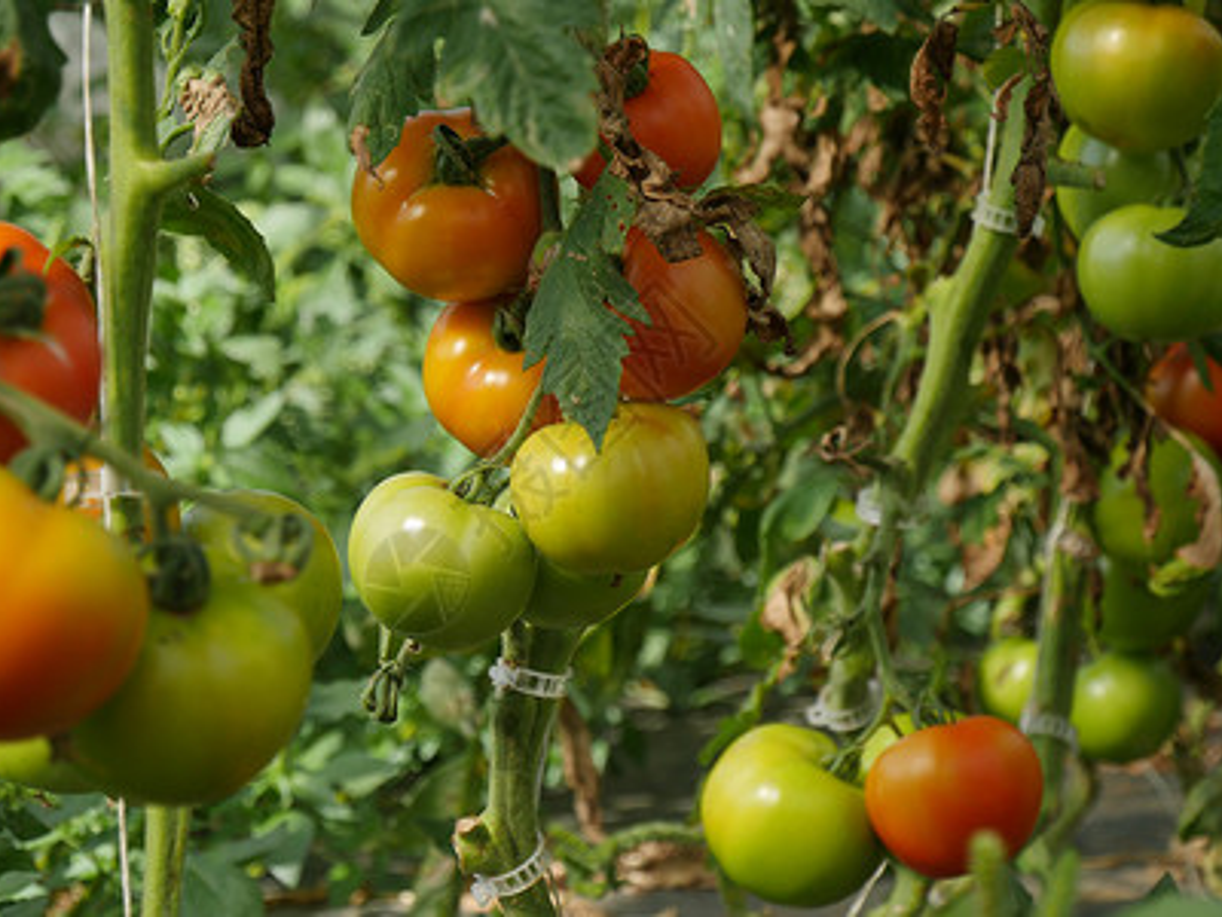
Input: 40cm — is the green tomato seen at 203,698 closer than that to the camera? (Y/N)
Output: N
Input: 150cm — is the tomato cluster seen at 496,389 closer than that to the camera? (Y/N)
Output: Y
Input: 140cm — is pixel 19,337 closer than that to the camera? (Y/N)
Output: Y
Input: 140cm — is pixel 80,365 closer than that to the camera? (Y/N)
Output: Y
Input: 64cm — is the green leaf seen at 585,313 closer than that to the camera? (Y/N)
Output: N
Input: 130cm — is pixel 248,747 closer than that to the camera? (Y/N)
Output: Y
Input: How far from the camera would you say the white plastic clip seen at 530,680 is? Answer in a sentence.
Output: I'd say 97.0cm.
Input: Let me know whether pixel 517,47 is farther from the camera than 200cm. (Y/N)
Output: N
